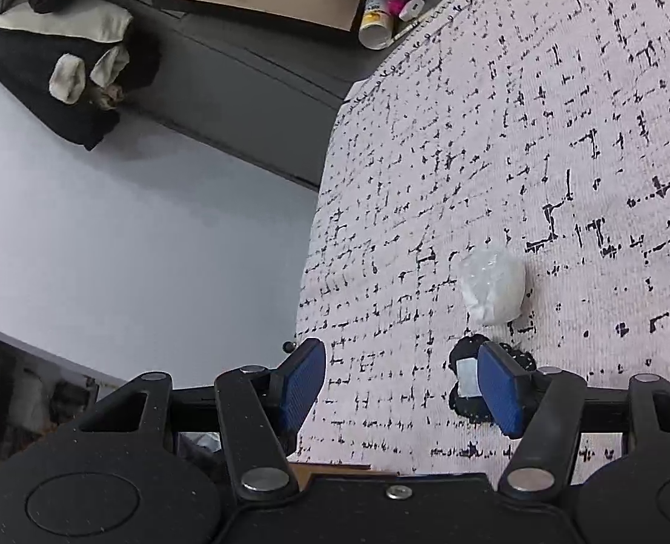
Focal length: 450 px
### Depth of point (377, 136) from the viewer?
Roughly 53.3 centimeters from the viewpoint.

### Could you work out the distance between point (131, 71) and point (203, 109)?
33.6 centimeters or so.

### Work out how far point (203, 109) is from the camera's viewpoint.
Estimated at 143.1 centimeters.

